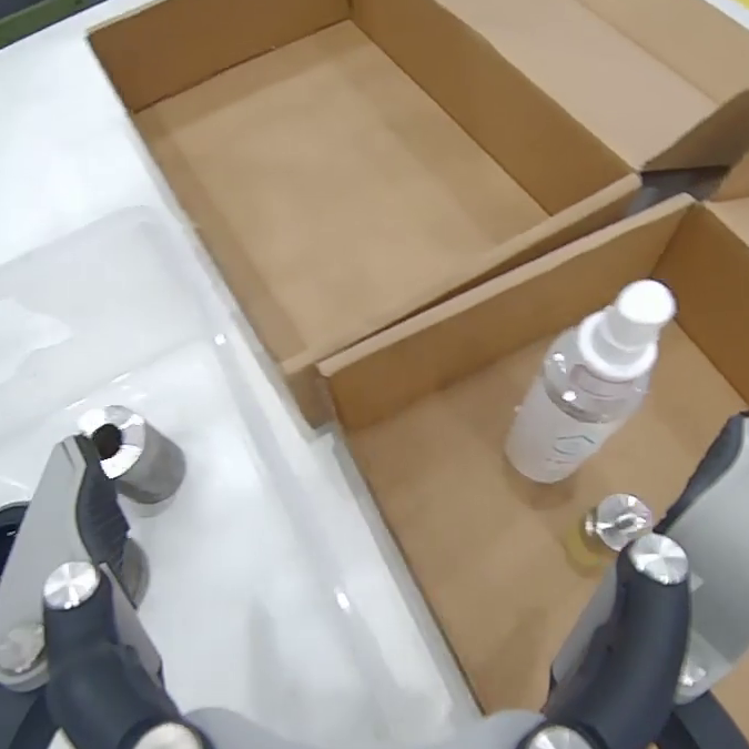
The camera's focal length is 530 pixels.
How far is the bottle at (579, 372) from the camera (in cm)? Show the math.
True span: about 3.8 cm
Endpoints: (546, 356), (639, 403)
Apparent span = sqrt((639 - 546)^2 + (403 - 356)^2) = 104 px
Depth = focal length * true span / apparent span = 530 * 3.8 / 104 = 19.4 cm
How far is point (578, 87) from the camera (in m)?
0.307
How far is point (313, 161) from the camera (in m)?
0.376
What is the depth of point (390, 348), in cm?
24.1
